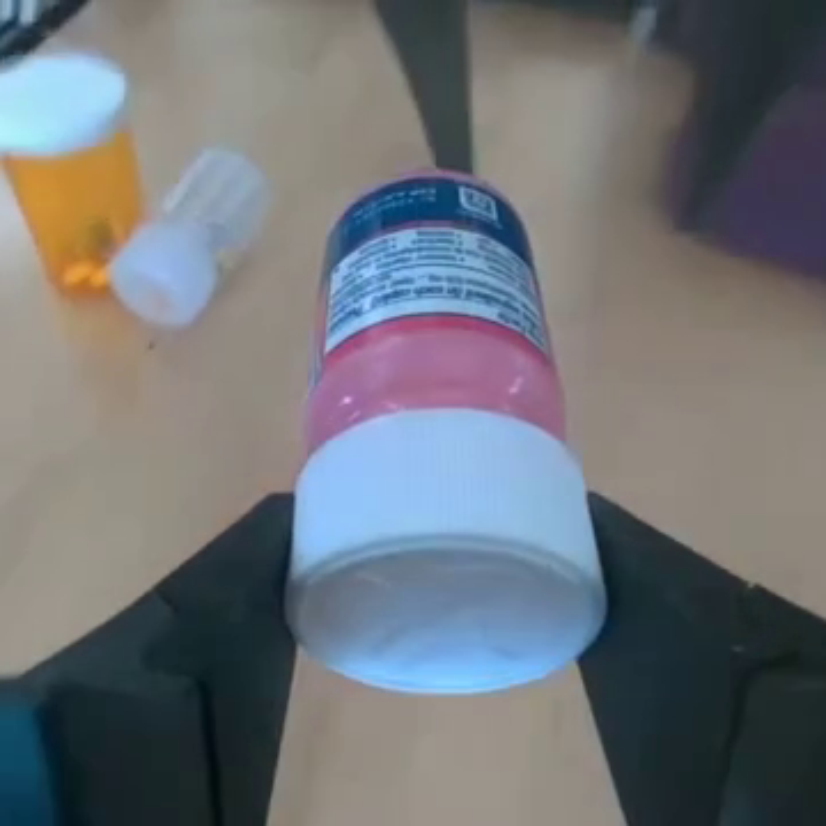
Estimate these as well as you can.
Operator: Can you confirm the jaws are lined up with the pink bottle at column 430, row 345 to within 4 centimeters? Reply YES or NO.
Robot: YES.
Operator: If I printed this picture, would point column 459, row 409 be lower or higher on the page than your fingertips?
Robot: Higher.
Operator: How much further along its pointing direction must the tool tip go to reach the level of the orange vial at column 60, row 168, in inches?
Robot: ~5 inches.
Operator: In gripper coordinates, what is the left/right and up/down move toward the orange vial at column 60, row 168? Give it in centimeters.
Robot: 10 centimeters left, 5 centimeters up.
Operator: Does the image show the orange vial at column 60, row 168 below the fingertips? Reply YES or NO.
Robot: NO.
